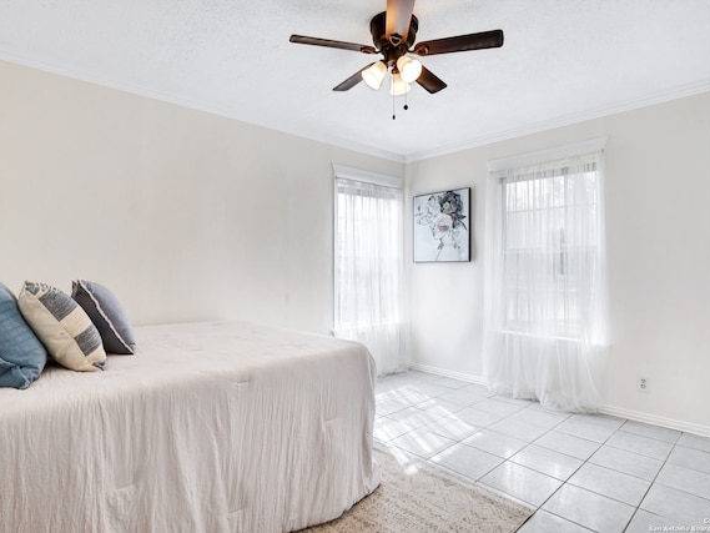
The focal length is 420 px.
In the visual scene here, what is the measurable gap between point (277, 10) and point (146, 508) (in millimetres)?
2282

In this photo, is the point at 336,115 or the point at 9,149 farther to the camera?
the point at 336,115

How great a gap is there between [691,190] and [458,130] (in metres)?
1.92

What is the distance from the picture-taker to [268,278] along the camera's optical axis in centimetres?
372

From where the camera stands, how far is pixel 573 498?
2192 mm

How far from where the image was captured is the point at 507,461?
2615mm

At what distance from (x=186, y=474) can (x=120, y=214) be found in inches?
80.3

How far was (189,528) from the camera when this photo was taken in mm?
1564

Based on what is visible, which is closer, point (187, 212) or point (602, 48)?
point (602, 48)

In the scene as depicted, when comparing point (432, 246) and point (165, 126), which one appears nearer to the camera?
point (165, 126)

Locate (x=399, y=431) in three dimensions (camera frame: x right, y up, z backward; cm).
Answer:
(33, -122, -309)

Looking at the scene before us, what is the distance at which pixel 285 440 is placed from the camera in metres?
1.85

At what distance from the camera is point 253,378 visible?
5.85 feet

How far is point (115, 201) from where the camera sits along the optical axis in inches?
114

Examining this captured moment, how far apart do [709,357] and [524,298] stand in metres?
1.38

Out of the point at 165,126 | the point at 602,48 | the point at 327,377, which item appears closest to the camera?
the point at 327,377

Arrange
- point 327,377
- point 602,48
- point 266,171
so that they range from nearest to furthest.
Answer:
point 327,377
point 602,48
point 266,171

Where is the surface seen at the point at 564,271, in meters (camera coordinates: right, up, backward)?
(1.84, -0.04, -3.64)

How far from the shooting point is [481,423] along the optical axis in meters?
3.25

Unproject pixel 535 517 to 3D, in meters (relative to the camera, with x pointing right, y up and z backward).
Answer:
(0.88, -1.22, -2.02)

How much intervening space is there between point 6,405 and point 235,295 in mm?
2223

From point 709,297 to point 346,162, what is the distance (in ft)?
10.7

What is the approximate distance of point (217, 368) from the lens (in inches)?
68.8
